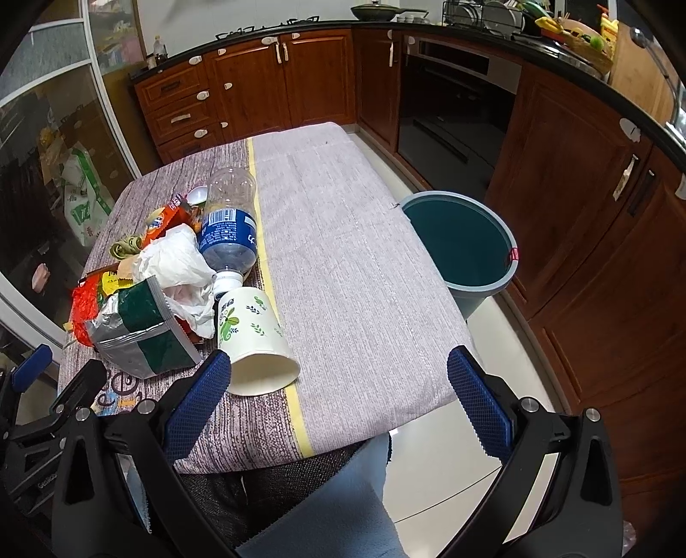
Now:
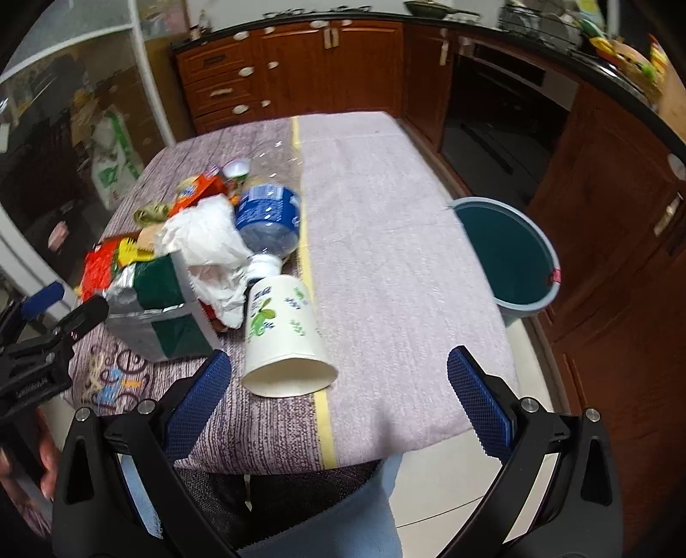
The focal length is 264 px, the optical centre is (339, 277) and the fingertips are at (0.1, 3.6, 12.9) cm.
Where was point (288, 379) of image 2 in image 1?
[258, 378]
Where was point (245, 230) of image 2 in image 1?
[207, 252]
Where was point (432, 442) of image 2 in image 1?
[400, 423]
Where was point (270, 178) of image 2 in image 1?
[226, 203]
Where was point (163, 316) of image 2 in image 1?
[147, 335]
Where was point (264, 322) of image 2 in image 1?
[230, 329]
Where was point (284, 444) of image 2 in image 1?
[262, 435]
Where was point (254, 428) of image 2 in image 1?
[236, 425]
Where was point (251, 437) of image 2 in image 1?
[234, 433]
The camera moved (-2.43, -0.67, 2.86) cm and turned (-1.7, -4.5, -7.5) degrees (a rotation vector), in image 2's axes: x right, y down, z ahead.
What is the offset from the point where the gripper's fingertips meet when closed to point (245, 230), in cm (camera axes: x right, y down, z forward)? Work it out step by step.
Match in image 1: (207, 252)
Lens distortion: small
Corrected for the turn = (207, 252) rotated by (1.7, 4.5, 7.5) degrees = (236, 230)
Parallax in x = 236 - 245 = -9 px, too small to triangulate
Depth by eye ~ 21.3 cm
Right of the camera ~ -8.1 cm
Down from the camera ~ -4.0 cm
From the fingertips = (right, down, depth) - fingertips = (-8.1, -4.0, 21.3) - (0.1, 3.6, 12.9) = (-8.2, -7.6, 8.4) cm
If I closed now, would that point be between the fingertips? no
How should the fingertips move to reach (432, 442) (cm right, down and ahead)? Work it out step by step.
Match in image 1: (400, 423)
Lens distortion: too large to triangulate
Depth by eye ~ 18.1 cm
Right of the camera ~ 7.9 cm
Down from the camera ~ 14.0 cm
From the fingertips = (right, down, depth) - fingertips = (7.9, 14.0, 18.1) - (0.1, 3.6, 12.9) = (7.8, 10.4, 5.2) cm
If I closed now, would that point be between the fingertips? no
